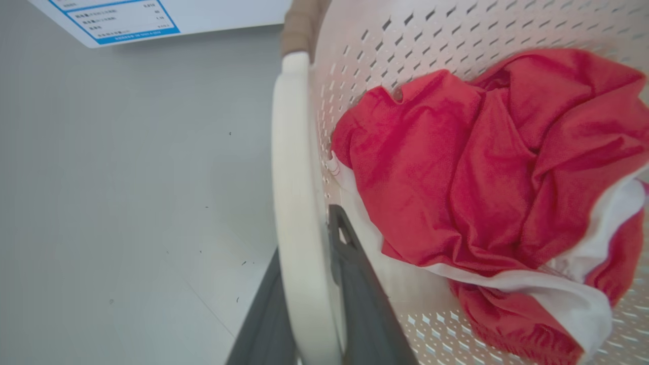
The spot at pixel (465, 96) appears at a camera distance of 0.179 m.
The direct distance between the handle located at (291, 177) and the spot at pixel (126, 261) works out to 0.239 m.
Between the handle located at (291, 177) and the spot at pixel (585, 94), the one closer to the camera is the handle located at (291, 177).
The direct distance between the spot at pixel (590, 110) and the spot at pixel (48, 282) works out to 0.438 m.
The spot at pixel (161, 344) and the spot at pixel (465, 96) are 0.322 m apart.
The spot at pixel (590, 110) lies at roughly 0.138 m from the camera.
